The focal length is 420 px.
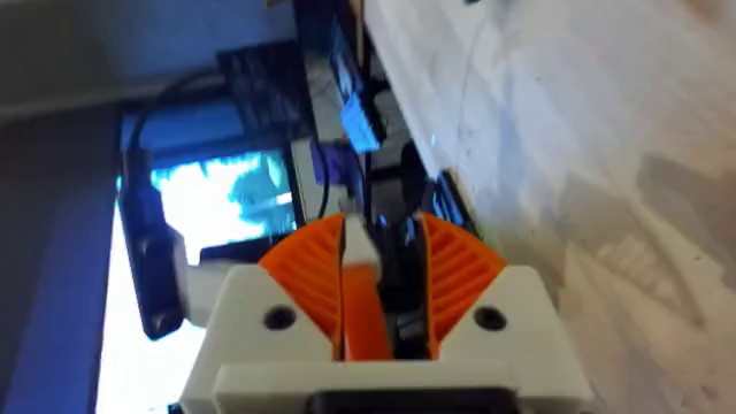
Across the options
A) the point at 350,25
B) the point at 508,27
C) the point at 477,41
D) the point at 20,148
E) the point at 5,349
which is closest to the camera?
the point at 508,27

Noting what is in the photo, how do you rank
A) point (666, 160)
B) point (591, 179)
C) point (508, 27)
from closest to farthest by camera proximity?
point (666, 160) < point (591, 179) < point (508, 27)

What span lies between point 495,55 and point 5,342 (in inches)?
63.12

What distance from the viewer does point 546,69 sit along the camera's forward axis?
0.748 feet

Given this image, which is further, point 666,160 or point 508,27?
point 508,27

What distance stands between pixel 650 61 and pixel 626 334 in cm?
13.7

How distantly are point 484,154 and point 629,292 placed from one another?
14.6 cm

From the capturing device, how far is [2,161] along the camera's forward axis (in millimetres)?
1456

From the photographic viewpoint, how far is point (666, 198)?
0.18 meters

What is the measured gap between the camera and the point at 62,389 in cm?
119.7

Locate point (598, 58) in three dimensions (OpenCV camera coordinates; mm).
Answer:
(103, -65, 192)

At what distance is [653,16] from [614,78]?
2.9cm

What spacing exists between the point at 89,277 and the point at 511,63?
1.53m

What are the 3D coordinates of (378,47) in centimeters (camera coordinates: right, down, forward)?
(0.8, -19.7, 54.1)

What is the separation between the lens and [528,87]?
0.25 metres

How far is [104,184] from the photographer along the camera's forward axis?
1495 millimetres

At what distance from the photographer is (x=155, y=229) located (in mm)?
302

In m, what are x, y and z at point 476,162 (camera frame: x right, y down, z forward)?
(0.084, -0.031, 0.340)

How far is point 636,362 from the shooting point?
0.22m

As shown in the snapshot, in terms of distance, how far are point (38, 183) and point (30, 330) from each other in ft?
1.66

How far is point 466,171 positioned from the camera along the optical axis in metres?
0.36

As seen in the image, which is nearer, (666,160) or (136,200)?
(666,160)

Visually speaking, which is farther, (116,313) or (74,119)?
(74,119)
